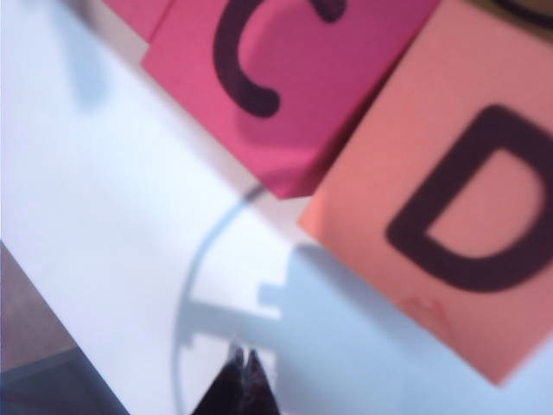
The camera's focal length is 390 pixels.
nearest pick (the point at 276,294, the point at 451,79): point at 451,79
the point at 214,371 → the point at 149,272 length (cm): 5
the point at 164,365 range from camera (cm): 17
